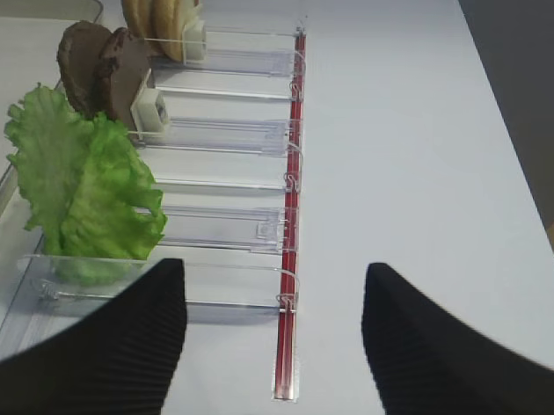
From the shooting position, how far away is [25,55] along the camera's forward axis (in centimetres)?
46.0

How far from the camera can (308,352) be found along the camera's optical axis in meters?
0.288

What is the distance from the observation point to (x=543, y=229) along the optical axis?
0.348 metres

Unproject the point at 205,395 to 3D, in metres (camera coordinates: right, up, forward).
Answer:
(-0.044, -0.116, 0.271)

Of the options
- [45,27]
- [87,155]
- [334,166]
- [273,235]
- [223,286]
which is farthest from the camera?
[45,27]

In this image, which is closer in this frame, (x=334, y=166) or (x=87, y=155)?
(x=87, y=155)

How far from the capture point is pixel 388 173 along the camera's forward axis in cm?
37.9

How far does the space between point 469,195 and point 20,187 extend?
329 mm

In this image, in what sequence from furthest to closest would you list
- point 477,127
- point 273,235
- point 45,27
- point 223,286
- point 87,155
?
point 45,27 > point 477,127 > point 273,235 > point 223,286 > point 87,155

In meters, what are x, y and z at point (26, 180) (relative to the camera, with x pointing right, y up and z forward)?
(-0.134, 0.015, 0.233)

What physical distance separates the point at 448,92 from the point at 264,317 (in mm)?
306

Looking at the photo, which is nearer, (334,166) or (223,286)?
(223,286)

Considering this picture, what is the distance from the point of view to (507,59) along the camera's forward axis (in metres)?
0.605

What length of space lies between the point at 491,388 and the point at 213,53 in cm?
46.9

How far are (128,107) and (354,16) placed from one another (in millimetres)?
319

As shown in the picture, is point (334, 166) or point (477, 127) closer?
point (334, 166)

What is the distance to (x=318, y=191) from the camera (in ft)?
1.199

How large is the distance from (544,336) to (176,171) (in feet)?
1.006

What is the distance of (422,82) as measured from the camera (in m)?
0.454

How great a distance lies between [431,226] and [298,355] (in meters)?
0.151

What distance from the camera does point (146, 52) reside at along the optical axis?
373 millimetres

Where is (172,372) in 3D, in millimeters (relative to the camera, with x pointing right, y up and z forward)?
(-27, -43, 114)

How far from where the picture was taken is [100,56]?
0.319 metres
